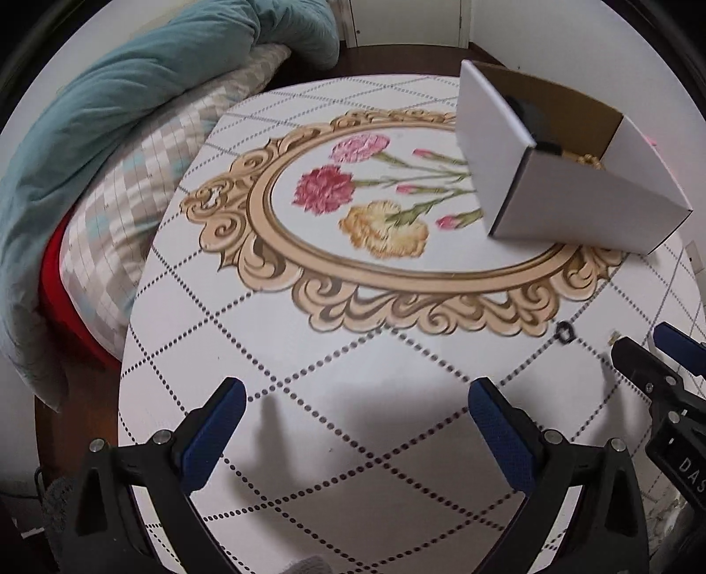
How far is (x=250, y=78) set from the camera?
0.348 m

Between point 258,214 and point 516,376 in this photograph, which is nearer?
point 516,376

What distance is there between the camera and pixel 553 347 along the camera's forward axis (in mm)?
121

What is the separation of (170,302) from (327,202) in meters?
0.132

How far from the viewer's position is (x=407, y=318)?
0.138 metres

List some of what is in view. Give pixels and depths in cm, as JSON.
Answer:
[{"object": "desk", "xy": [309, 398], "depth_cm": 12.9}, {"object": "dark watch", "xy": [527, 117], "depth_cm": 12.1}]

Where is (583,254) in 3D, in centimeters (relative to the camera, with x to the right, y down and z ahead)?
(15.9, -3.2, 13.8)

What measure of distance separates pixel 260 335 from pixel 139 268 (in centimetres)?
18.1

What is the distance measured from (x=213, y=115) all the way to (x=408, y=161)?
11.92 inches

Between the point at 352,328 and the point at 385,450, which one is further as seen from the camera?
the point at 352,328

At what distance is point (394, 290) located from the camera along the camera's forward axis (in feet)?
0.475

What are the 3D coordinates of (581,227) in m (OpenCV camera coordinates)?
(0.143, -0.046, 0.123)

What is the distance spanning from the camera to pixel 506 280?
5.46 inches

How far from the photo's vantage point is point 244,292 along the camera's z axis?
15.5 cm

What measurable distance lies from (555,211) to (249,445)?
0.212 m

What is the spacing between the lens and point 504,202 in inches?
4.79

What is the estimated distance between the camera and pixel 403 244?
0.506ft

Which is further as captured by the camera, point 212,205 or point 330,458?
point 212,205
